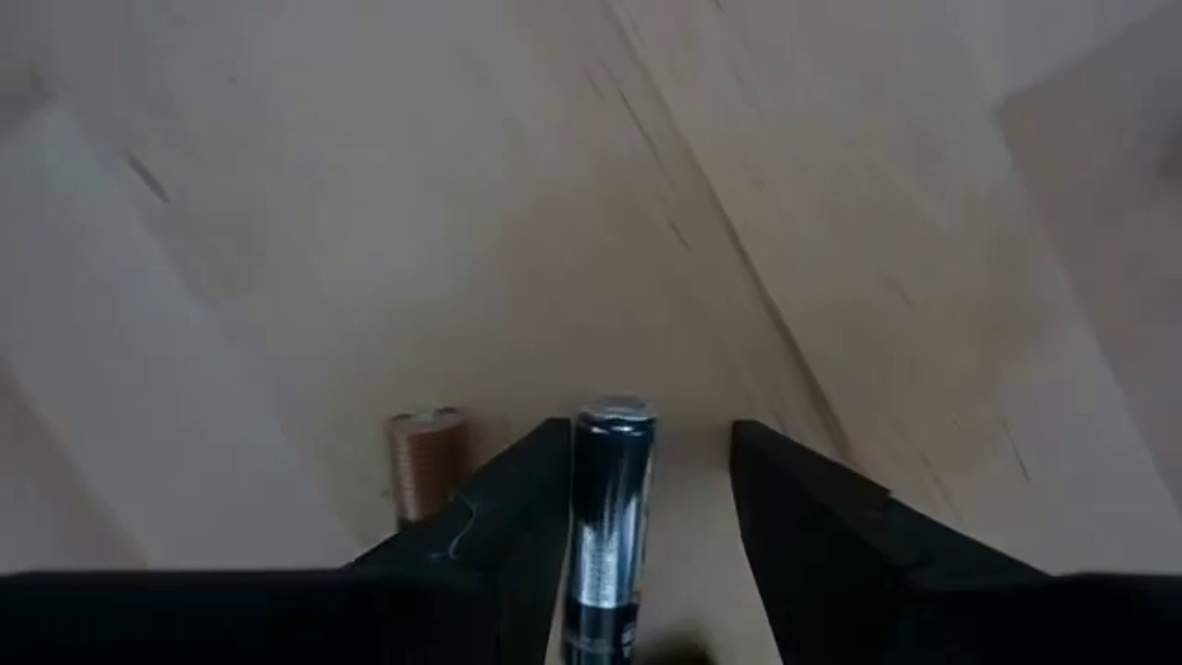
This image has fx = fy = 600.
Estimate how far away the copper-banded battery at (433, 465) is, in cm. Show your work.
Real size ≈ 1.4 cm
Edge pixels: (392, 471), (469, 461)
Size in the image = sqrt((469 - 392)^2 + (471 - 461)^2) = 78 px
Distance from the camera = focal length * real size / size in the image = 600 * 1.4 / 78 = 10.8 cm
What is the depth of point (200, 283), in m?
0.11
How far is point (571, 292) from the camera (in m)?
0.10
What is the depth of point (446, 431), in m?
0.10
